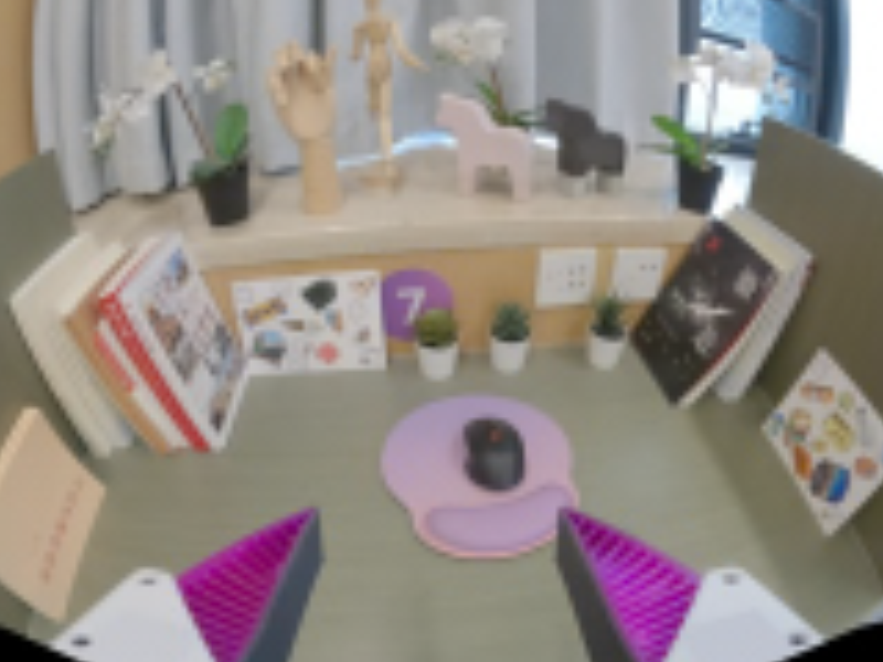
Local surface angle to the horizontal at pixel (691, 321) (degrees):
65 degrees
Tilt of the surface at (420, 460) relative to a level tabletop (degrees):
1 degree
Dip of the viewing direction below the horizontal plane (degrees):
35 degrees
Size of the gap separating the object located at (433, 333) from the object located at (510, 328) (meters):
0.054 m
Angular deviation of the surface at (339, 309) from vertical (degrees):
9 degrees
